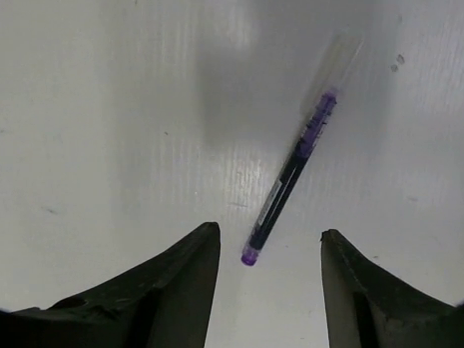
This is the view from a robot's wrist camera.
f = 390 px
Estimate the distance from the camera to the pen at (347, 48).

0.196 meters.

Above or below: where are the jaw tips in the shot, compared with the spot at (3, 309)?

Above.

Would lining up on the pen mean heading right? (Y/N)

Y.

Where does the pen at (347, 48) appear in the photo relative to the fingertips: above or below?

Above.

